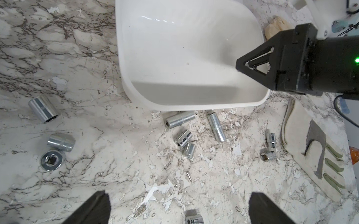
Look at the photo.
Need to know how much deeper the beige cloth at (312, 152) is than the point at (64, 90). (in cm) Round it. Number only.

21

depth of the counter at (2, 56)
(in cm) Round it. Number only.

18

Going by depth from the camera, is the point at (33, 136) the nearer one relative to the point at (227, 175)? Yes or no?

Yes

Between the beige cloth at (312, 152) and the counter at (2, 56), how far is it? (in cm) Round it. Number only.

59

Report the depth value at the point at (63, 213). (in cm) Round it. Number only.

19

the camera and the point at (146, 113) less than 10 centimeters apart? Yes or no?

No

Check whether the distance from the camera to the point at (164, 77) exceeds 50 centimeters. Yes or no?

No

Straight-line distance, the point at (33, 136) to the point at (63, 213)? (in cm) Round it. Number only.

9

